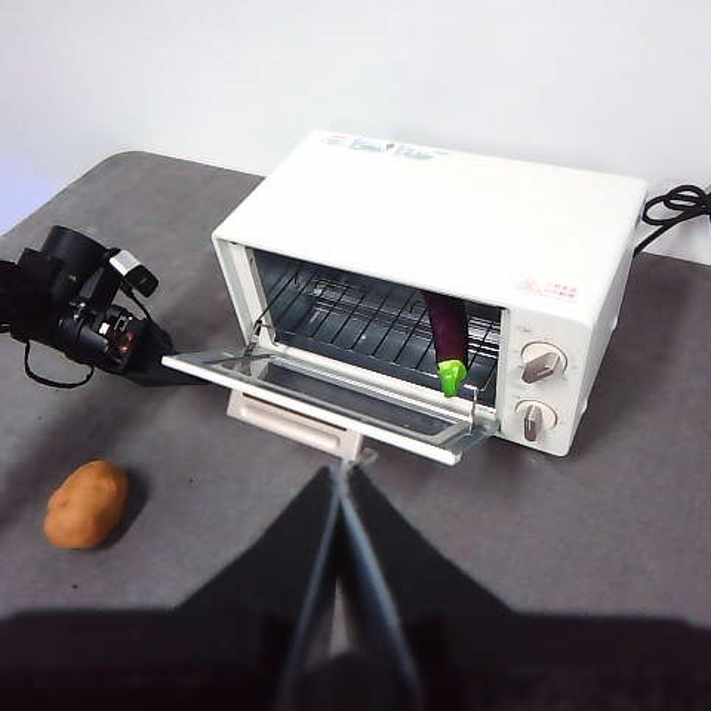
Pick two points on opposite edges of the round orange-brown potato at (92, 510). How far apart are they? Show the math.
True span ≈ 6.6 cm
Edge pixels: (63, 483), (114, 530)
Span in pixels = √((114 - 63)² + (530 - 483)²) = 69 px
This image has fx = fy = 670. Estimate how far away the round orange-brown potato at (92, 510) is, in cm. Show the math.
Distance = focal length × true span / span in pixels = 670 × 6.6 / 69 = 64.1 cm
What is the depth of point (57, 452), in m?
0.732
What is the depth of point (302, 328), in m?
0.786
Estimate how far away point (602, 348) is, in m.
0.669
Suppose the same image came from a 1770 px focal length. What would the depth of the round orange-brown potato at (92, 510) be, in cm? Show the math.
Distance = focal length × true span / span in pixels = 1770 × 6.6 / 69 = 169.3 cm
